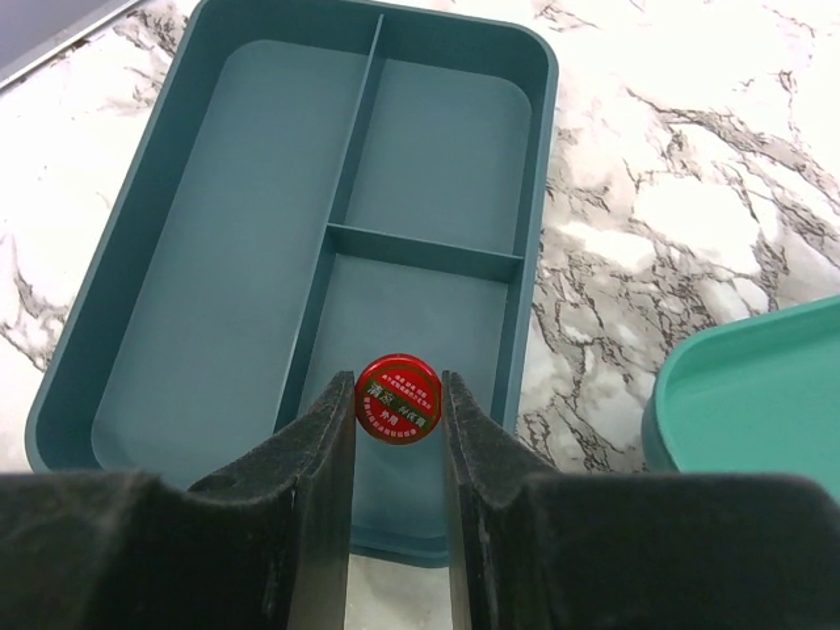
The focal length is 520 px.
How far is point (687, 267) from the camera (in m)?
0.22
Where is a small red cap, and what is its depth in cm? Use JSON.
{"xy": [398, 387], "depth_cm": 14.5}
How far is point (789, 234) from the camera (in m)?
0.23
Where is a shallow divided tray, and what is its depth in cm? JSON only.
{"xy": [328, 210], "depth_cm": 20.2}
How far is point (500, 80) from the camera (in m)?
0.24
